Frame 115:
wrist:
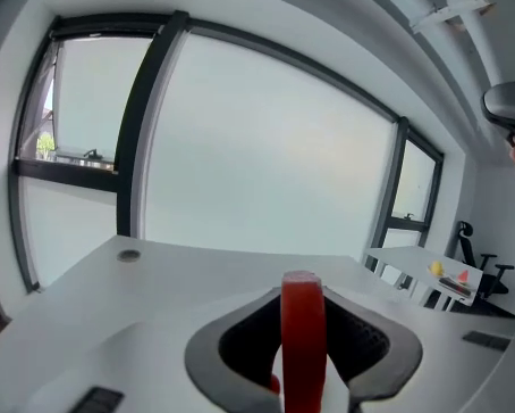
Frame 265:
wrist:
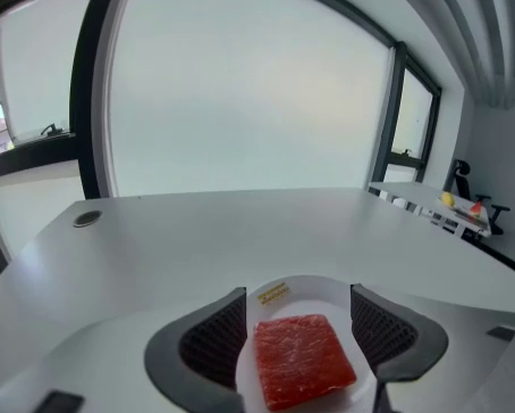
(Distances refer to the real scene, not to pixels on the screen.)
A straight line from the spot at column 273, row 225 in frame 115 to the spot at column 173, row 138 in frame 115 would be 69.8 centimetres long.
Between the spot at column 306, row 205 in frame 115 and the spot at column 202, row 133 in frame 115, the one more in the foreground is the spot at column 202, row 133 in frame 115.
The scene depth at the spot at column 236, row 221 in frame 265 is 33.3 centimetres.
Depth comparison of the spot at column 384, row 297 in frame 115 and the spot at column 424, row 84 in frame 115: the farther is the spot at column 424, row 84 in frame 115.
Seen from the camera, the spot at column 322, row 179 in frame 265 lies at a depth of 101.3 centimetres.
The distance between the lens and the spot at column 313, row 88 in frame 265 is 75.3 centimetres.
